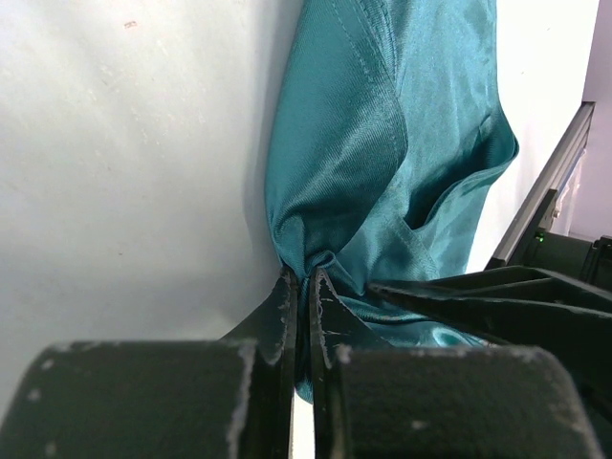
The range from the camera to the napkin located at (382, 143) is 15.5 cm.
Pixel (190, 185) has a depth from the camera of 11.6 cm.
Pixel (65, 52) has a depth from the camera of 8.4 cm.
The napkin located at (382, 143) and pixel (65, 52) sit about 11.2 cm from each other.
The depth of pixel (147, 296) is 11.4 cm.
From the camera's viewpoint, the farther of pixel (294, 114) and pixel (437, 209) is pixel (437, 209).
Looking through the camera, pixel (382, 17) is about 14.1 cm away.
